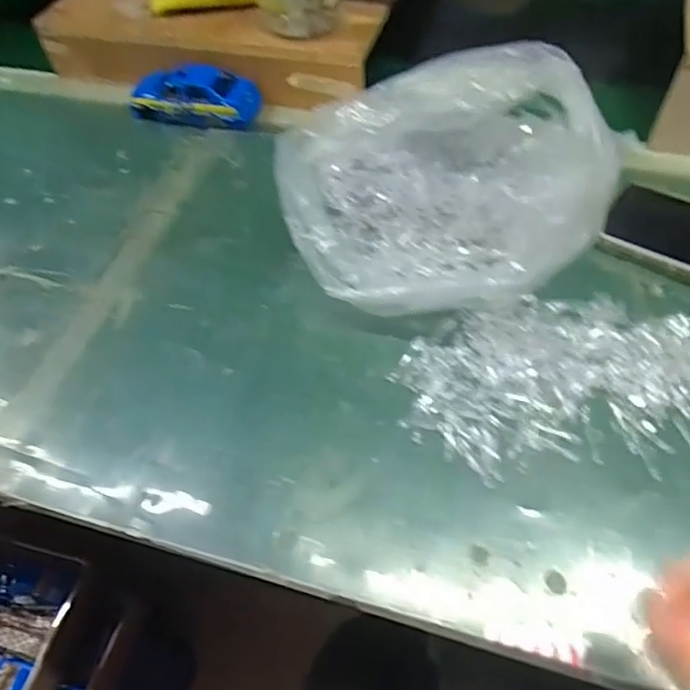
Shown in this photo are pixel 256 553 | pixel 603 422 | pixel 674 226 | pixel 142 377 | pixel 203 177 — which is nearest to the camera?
pixel 256 553

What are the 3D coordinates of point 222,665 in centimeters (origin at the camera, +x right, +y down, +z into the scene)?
(-20.2, 52.8, 94.7)

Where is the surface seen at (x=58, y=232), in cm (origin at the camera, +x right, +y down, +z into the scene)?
(-24.1, -9.5, 48.3)

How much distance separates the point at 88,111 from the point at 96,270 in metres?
0.204

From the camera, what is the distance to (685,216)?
1.449 ft

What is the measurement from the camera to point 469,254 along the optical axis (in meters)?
0.436

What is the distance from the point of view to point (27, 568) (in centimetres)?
67.0

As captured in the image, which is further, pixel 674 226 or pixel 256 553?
pixel 674 226

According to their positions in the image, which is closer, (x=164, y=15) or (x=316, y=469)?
(x=316, y=469)

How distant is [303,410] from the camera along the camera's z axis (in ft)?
1.206

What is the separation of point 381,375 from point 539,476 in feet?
0.381

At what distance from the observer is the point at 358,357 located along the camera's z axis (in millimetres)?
392

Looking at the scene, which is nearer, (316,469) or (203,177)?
(316,469)

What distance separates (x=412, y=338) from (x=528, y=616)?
0.184 metres

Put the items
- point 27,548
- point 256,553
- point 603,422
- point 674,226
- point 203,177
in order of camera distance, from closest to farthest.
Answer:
point 256,553 < point 603,422 < point 674,226 < point 203,177 < point 27,548

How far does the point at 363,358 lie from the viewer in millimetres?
392

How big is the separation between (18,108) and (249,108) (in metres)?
0.239

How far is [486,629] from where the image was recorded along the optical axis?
29.7cm

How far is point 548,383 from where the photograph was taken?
365mm

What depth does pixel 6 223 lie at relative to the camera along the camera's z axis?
0.489 meters

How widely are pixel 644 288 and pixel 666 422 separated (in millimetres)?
109

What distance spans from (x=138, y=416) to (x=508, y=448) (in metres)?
0.236

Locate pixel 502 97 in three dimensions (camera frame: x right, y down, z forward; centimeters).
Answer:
(9.7, -15.3, 35.4)
